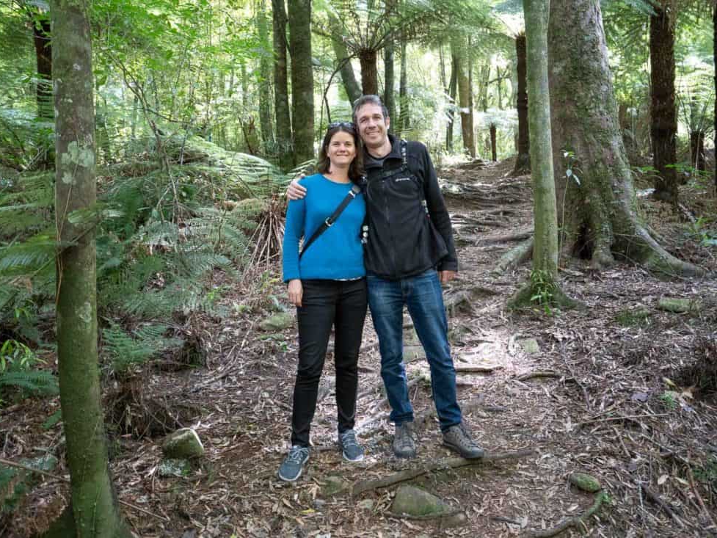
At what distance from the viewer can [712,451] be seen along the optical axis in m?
2.93

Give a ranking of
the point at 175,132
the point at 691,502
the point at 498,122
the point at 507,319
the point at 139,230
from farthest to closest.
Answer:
the point at 498,122 > the point at 507,319 > the point at 175,132 > the point at 139,230 > the point at 691,502

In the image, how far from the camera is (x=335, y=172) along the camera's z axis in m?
3.00

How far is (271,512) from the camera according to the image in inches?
105

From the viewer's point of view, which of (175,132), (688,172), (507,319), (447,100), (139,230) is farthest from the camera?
(447,100)

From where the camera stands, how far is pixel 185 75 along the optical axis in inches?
234

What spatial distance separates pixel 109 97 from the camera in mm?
5881

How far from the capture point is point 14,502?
7.13ft

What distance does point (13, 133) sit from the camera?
4.10 m

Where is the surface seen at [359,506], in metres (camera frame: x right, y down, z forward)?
(0.01, 1.24, 2.73)

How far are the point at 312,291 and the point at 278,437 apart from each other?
42.2 inches

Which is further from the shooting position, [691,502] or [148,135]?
[148,135]

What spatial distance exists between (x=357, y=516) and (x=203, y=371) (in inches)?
82.9

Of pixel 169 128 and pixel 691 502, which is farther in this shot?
pixel 169 128

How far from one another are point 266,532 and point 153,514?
556mm

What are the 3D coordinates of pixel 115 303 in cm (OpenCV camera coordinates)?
(-152, 22, 326)

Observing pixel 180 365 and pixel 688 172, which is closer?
pixel 180 365

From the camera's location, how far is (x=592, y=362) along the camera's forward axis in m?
3.87

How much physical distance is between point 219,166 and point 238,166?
1.37 feet

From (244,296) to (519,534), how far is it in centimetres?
389

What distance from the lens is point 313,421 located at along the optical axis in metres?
3.57

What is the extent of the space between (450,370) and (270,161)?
284 inches

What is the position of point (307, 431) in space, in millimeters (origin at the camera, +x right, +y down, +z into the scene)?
(-295, 948, 3039)
